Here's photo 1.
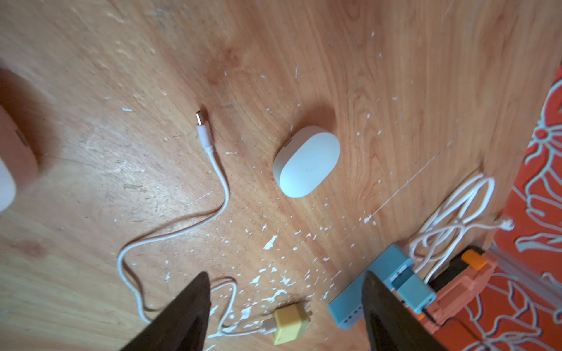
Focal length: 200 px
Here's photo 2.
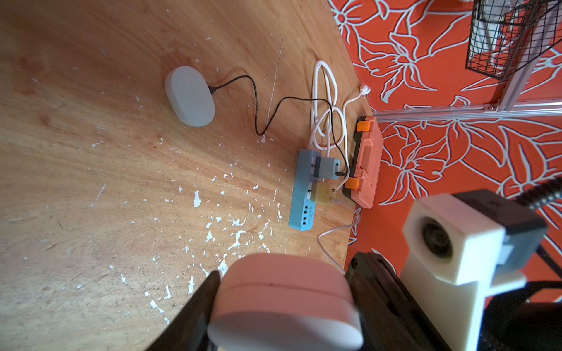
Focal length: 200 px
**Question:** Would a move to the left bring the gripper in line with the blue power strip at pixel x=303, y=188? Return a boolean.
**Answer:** False

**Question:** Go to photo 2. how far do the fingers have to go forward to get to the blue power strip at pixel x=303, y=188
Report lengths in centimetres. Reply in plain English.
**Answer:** Approximately 28.0 cm.

